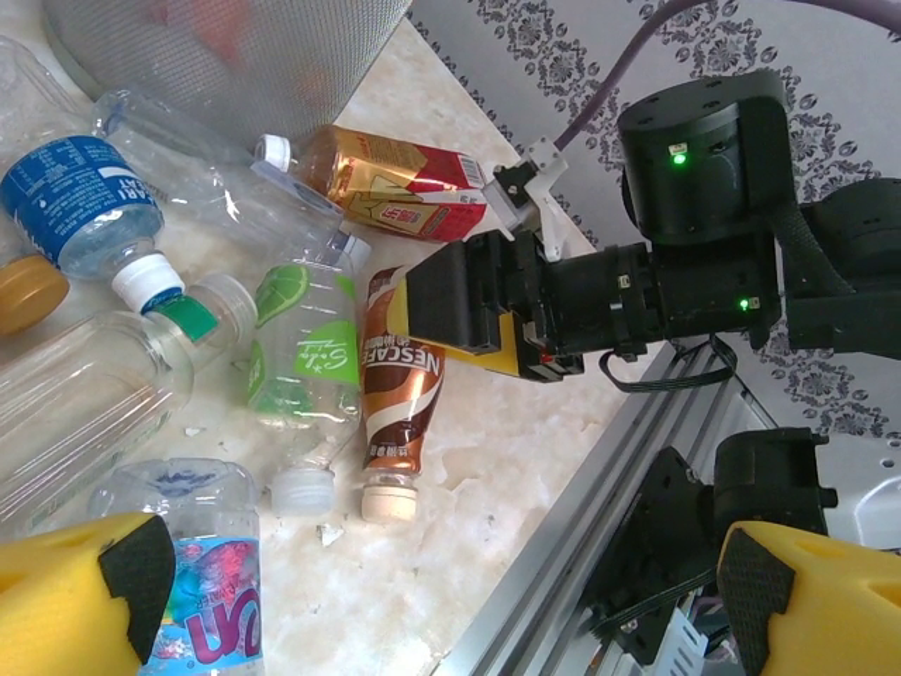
If the lens is focused on the pink bottle @ <211, 620>, should I tell the photographer to turn the focus nearer or farther to sharpen the gold bottle @ <401, 190>?
[a] farther
[b] nearer
a
Suppose someone stood far beyond both objects, looking straight back toward the camera. Which would be nearer to them, the blue bottle @ <64, 190> or the gold bottle @ <401, 190>?
[a] the blue bottle
[b] the gold bottle
b
Should the camera pan left to bring the pink bottle @ <211, 620> to the centre of the shot?
[a] yes
[b] no
a
To help someone find the gold bottle @ <401, 190>, should I tell them to look right of the pink bottle @ <211, 620> in the image?
[a] no
[b] yes
b
Scanning the photo from the right edge inward, does the gold bottle @ <401, 190> show up later than the blue bottle @ <64, 190>?
[a] no
[b] yes
a
I want to add a text label beside the blue bottle @ <64, 190> on its side away from the gripper. Should it go to the right or left of the blue bottle @ <64, 190>?
[a] right
[b] left
b
